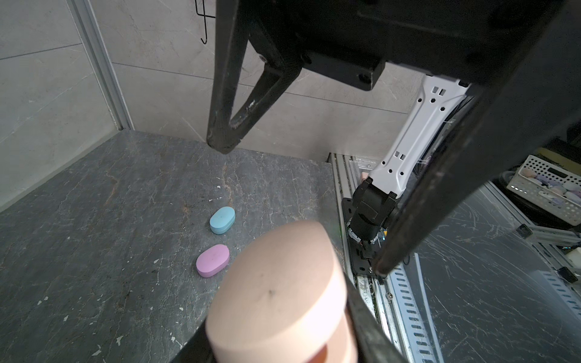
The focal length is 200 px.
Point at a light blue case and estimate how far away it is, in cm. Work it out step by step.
Location: (222, 220)
Endpoints: (212, 230), (233, 209)
Size in the image = sqrt((233 - 212)^2 + (230 - 209)^2) = 30 px
Physical size ≈ 6.1 cm
Distance = focal length * physical size / size in the image = 200 * 6.1 / 30 = 40.7 cm
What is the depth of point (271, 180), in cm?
58.7
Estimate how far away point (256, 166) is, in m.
0.624
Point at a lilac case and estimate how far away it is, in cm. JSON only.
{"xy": [212, 260], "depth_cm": 36.8}
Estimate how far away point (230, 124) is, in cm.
10.9
